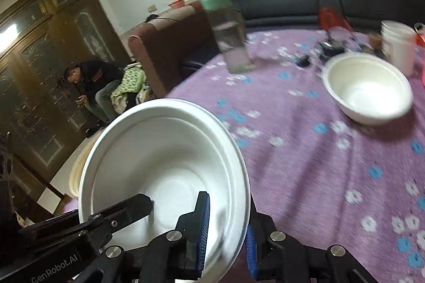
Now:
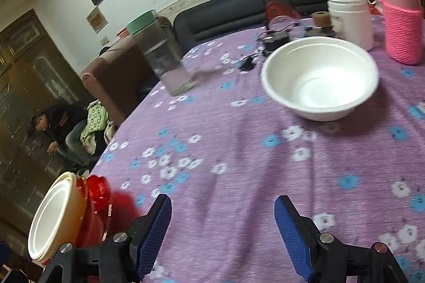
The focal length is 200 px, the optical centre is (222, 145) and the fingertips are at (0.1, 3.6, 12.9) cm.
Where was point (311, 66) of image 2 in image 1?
[361, 78]
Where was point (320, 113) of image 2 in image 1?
[363, 115]
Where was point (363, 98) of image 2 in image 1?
[397, 115]
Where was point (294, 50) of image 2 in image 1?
[352, 62]
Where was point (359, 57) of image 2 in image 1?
[400, 82]
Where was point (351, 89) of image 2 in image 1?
[389, 104]
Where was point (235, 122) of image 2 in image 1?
[290, 107]
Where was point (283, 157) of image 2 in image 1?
[329, 142]
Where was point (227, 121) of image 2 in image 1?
[284, 105]
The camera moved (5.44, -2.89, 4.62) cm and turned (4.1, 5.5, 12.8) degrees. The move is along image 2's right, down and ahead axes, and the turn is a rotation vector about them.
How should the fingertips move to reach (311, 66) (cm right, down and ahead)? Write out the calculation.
In image 1: (361, 78)
Lens distortion: too large to triangulate
Depth ≈ 26.0 cm
Right of the camera ≈ 13.3 cm
Down from the camera ≈ -11.8 cm
Offset = (right, down, depth) − fingertips = (13.3, -11.8, 26.0) − (0.1, 3.6, 12.9) = (13.2, -15.4, 13.1) cm
Would closing now pinch that exact spot? no
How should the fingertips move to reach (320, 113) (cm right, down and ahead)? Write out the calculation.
In image 1: (363, 115)
Lens distortion: too large to triangulate
Depth ≈ 18.1 cm
Right of the camera ≈ 9.8 cm
Down from the camera ≈ -3.2 cm
Offset = (right, down, depth) − fingertips = (9.8, -3.2, 18.1) − (0.1, 3.6, 12.9) = (9.7, -6.8, 5.2) cm
Would closing now pinch that exact spot? no
